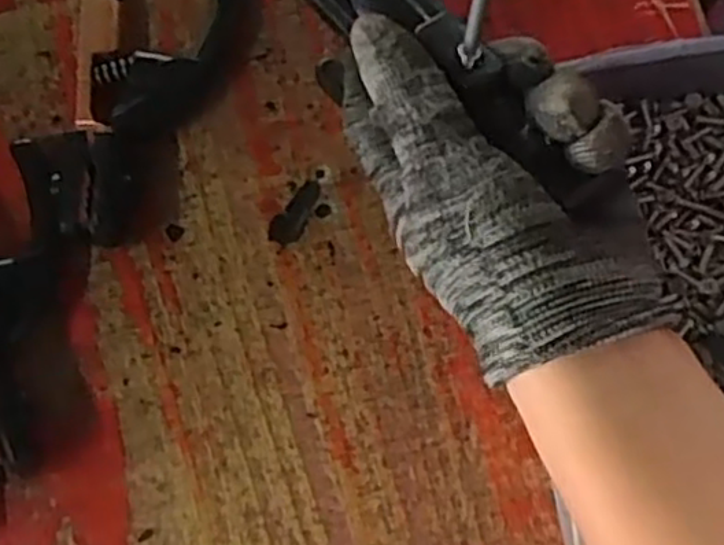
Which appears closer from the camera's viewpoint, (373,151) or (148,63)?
(373,151)

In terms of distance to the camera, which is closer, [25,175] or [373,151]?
[373,151]

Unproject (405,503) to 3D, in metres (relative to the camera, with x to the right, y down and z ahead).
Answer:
(0.017, 0.088, 0.338)

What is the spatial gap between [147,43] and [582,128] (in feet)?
0.68

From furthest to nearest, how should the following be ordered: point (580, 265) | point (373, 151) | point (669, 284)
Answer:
point (669, 284)
point (373, 151)
point (580, 265)

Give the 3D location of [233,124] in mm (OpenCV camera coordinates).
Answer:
(-54, -63, 364)

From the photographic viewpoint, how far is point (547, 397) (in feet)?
0.82

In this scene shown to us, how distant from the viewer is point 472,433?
1.124ft

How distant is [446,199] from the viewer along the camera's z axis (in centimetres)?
24.9

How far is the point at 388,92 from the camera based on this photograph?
25.7cm

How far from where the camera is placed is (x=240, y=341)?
349 millimetres

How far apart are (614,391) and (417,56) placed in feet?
0.37

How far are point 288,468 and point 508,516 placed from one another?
3.39 inches

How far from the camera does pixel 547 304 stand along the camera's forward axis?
24.1cm

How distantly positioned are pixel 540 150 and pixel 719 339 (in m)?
0.12

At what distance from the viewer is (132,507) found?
33.8 centimetres

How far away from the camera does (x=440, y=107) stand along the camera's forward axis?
25.4 centimetres

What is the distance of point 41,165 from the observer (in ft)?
1.15

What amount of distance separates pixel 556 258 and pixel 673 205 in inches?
4.98

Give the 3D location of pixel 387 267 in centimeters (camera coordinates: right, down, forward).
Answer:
(1.0, -0.2, 35.4)

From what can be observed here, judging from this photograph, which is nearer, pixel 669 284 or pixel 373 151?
pixel 373 151

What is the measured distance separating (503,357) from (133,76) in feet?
0.66

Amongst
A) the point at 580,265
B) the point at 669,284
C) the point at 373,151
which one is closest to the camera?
the point at 580,265
